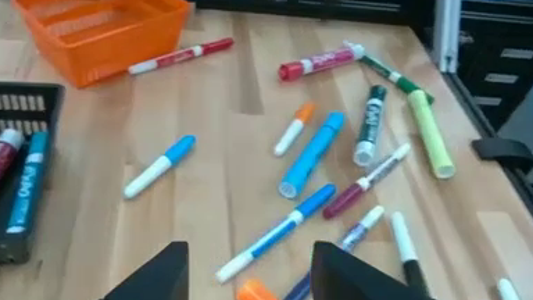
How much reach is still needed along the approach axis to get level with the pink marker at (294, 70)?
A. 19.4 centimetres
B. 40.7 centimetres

B.

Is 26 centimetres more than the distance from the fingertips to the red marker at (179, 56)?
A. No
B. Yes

A.

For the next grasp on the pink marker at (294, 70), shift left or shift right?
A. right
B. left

A.

